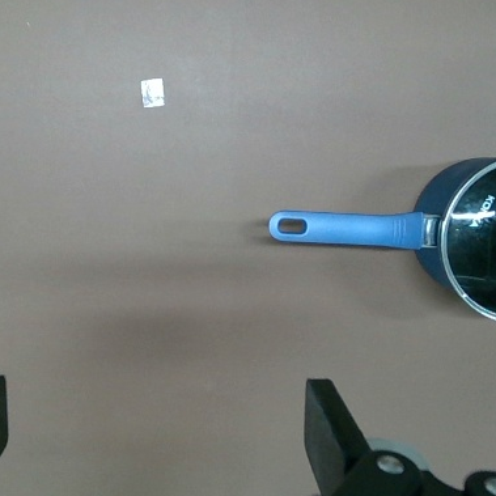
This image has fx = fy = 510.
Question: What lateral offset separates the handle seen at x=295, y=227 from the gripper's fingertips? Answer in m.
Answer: right by 0.116 m

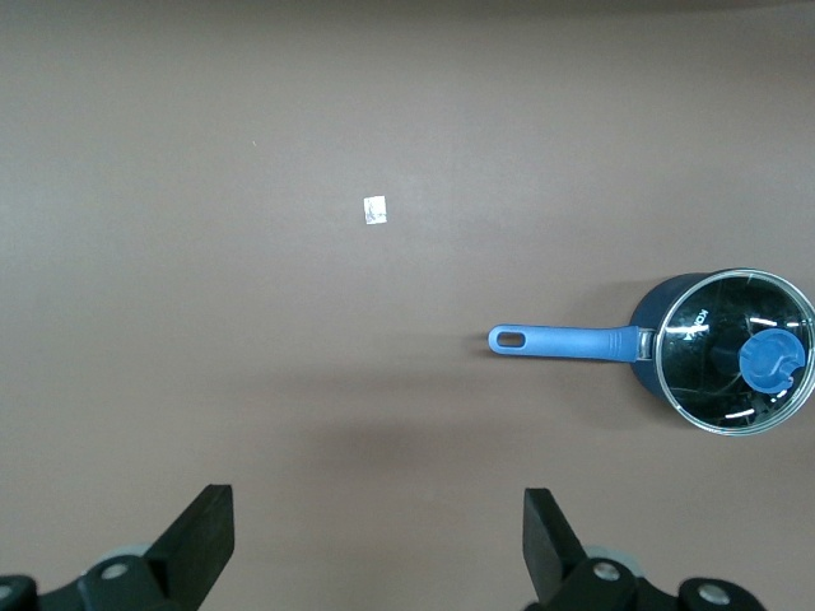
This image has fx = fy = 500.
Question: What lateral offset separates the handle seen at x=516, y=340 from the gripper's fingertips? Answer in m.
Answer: right by 0.118 m

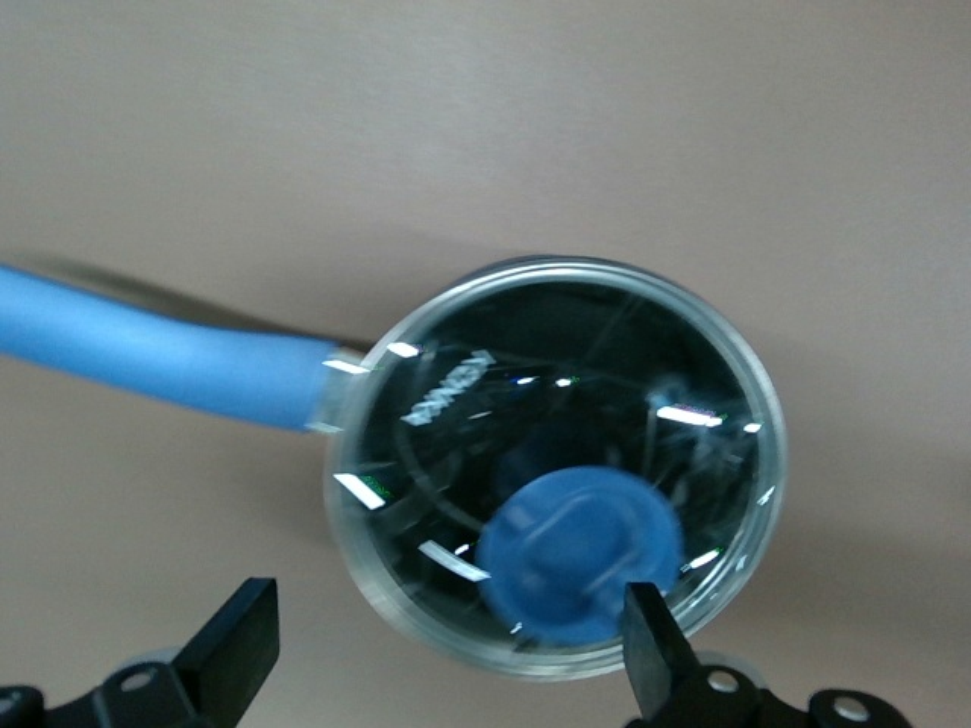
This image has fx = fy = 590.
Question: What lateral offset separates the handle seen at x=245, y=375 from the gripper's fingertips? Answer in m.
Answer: left by 0.080 m

